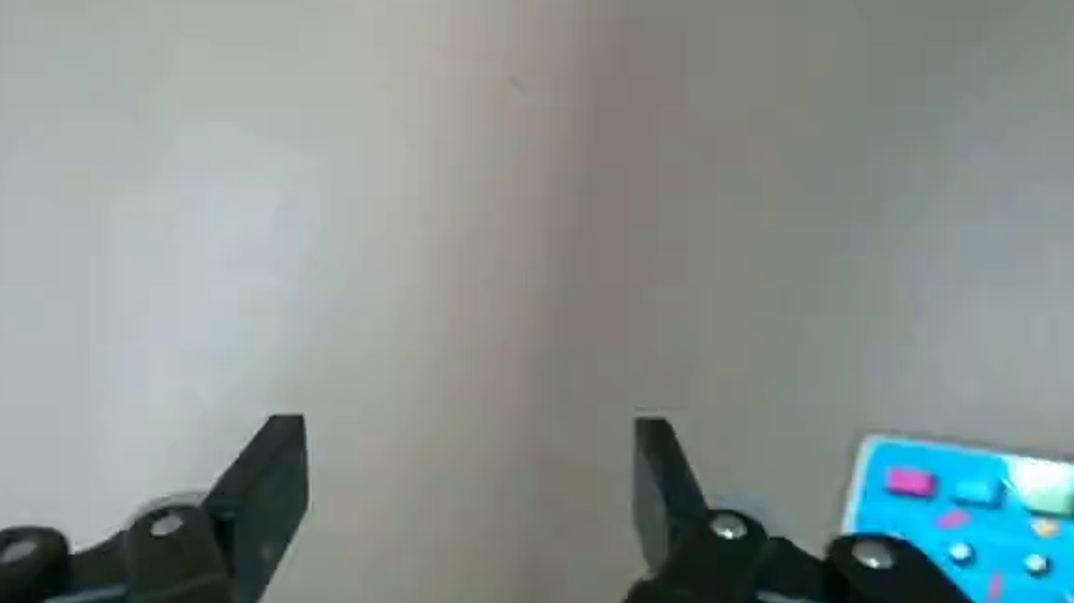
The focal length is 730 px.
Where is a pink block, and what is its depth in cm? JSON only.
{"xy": [916, 484], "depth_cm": 34.6}
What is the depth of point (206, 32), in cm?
33.1
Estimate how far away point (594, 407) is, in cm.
35.1
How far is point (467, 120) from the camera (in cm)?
33.3
